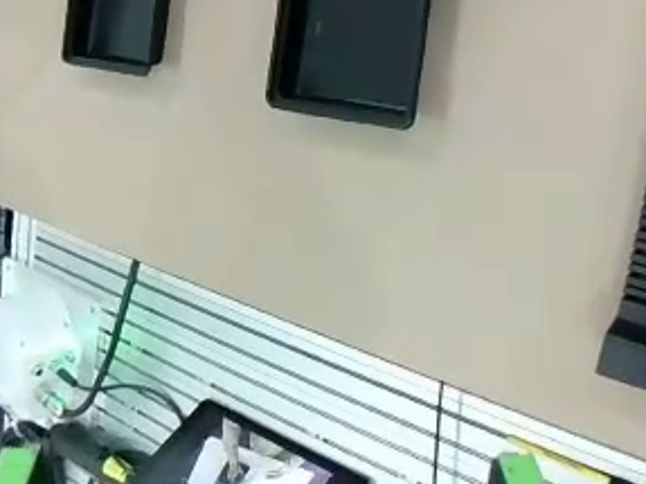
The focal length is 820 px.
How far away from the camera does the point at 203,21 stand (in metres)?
0.740

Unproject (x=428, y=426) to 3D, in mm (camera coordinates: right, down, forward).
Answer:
(109, 188, 803)

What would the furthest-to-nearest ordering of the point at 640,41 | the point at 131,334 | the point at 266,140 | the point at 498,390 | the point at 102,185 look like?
the point at 131,334 → the point at 102,185 → the point at 266,140 → the point at 498,390 → the point at 640,41

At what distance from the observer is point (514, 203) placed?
0.589 metres

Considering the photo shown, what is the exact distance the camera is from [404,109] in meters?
0.626

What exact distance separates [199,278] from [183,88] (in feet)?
0.607

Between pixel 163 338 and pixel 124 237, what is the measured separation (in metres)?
0.226

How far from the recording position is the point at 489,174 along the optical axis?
59.9 centimetres

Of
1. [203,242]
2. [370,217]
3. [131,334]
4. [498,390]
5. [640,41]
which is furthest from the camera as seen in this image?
[131,334]

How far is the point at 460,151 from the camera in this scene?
610mm

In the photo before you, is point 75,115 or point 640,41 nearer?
point 640,41

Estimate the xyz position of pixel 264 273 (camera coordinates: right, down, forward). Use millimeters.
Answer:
(-53, 29, 730)

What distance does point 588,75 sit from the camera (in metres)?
0.546

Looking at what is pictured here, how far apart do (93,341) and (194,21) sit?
0.524 m

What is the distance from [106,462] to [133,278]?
0.266 metres

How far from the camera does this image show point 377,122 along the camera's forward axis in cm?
61.2

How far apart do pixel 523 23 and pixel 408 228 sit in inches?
7.28

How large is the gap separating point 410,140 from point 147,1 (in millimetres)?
328

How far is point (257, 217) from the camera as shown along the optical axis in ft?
2.388

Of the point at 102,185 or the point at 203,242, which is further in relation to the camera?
the point at 102,185

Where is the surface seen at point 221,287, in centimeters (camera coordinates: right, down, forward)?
(-9.6, 4.3, 76.0)

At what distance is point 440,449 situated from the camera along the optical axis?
798 millimetres

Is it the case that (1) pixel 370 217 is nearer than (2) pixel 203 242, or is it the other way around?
(1) pixel 370 217
